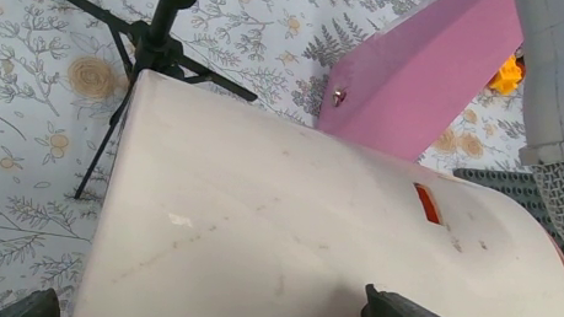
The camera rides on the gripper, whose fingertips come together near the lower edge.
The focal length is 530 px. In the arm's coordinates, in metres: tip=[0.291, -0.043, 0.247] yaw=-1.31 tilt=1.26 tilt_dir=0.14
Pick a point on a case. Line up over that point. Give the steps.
Case: at (253, 258)
Where the gripper would land: (215, 304)
Offset right in the picture ≈ 0.003 m
Offset up in the picture ≈ 0.008 m
Picture right, in the arm's axes = (cos(yaw), sin(yaw)) = (cos(-1.31), sin(-1.31)) = (0.258, -0.966)
Picture up, in the arm's axes = (-sin(yaw), cos(yaw)) = (0.966, 0.258)
Move = offset right · picture right + offset up · picture up = 0.003 · (0.258, -0.966) + 0.008 · (0.966, 0.258) = (0.009, -0.001) m
Goal = tip + move = (0.291, -0.043) + (0.009, -0.001) = (0.300, -0.044) m
Length of the move = √(0.009² + (-0.001)²) = 0.009 m
Lined up already (within 0.02 m)? 0.009 < 0.02, so yes
